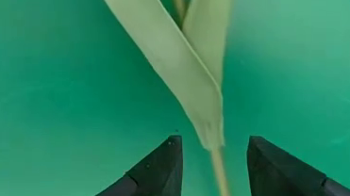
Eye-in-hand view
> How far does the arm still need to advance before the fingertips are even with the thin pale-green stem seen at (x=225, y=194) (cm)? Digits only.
3.3
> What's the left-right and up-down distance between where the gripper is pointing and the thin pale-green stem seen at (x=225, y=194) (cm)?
right by 1.4, down by 4.7
